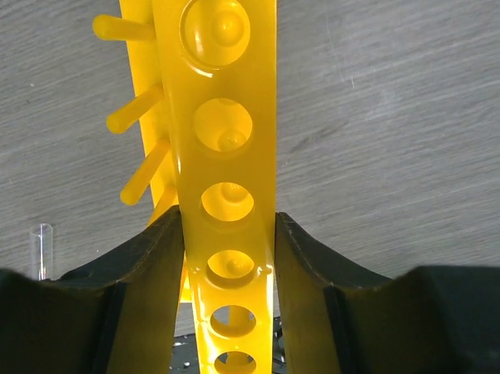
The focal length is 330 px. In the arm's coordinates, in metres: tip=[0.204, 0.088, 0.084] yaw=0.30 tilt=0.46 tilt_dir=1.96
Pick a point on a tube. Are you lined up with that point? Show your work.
Tube: pixel (42, 267)
Going straight down, the gripper lands at: (228, 219)
Error right in the picture: about -0.155 m
Error up in the picture: about -0.094 m
Picture right, in the arm's axes = (cos(yaw), sin(yaw)) = (cos(0.30), sin(0.30)) = (0.955, 0.296)
Picture up, in the arm's axes = (-sin(yaw), cos(yaw)) = (-0.296, 0.955)
Move = error right * picture right + error up * picture up = -0.155 * (0.955, 0.296) + (-0.094) * (-0.296, 0.955) = (-0.120, -0.136) m
New position = tip + move = (0.204, 0.088) + (-0.120, -0.136) = (0.084, -0.048) m
Distance to move = sqrt((-0.120)^2 + (-0.136)^2) = 0.181 m
Lined up (within 0.02 m)? 0.181 >= 0.02, so no
